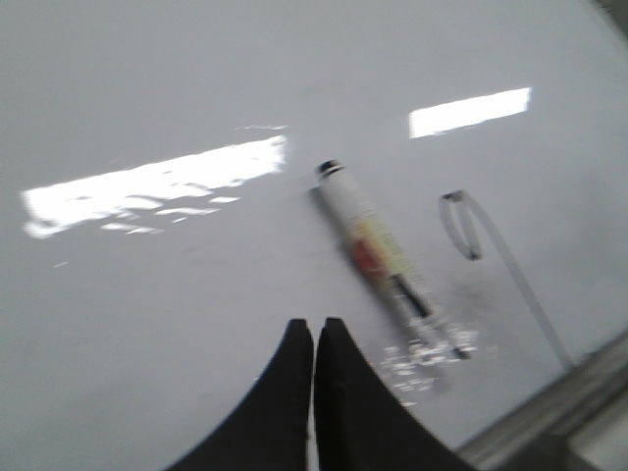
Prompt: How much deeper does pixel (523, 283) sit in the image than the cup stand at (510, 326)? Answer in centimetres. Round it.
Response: not in view

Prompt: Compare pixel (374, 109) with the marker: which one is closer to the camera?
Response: the marker

